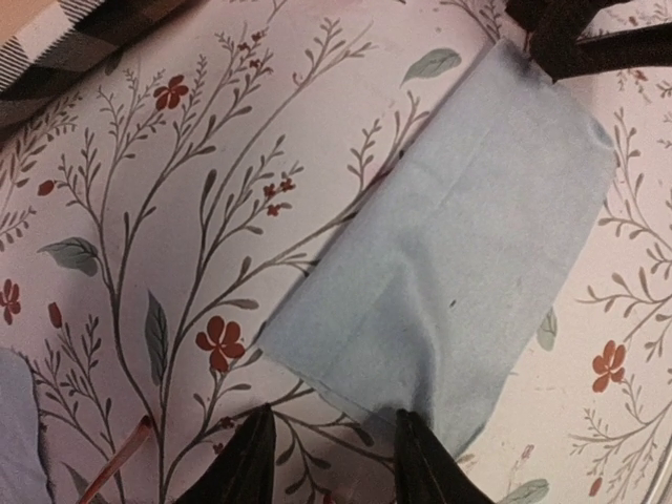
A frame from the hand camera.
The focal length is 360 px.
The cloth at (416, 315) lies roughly 0.040 m from the fingertips.
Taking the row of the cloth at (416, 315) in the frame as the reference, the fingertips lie below it.
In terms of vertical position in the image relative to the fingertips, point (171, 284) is further up.
